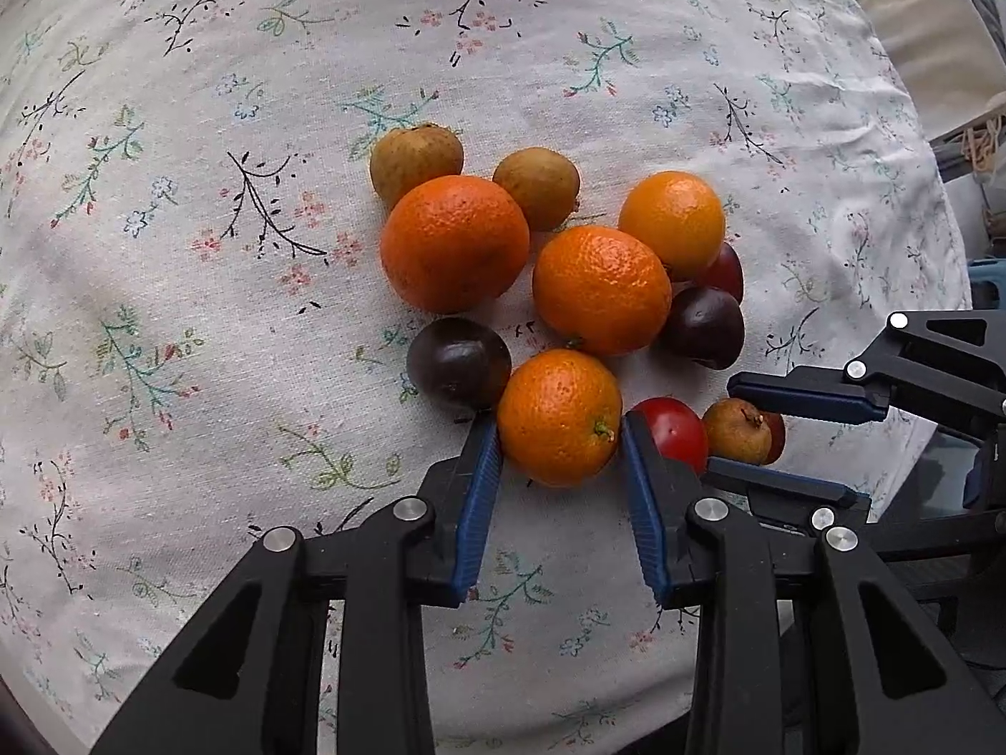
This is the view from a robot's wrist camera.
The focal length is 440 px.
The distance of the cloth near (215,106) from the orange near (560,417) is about 153 mm.
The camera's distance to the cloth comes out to 105 mm.
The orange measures 33 mm across.
